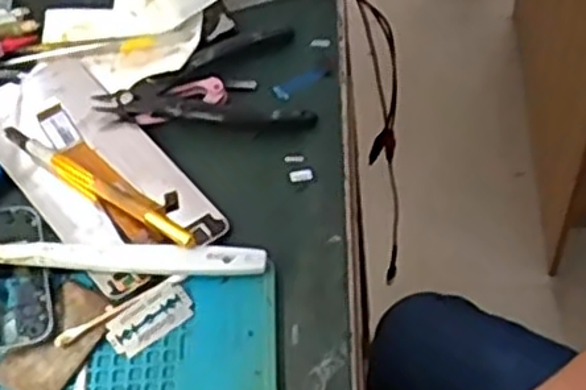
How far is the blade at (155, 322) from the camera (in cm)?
39.7
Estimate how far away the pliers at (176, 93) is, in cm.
46.4
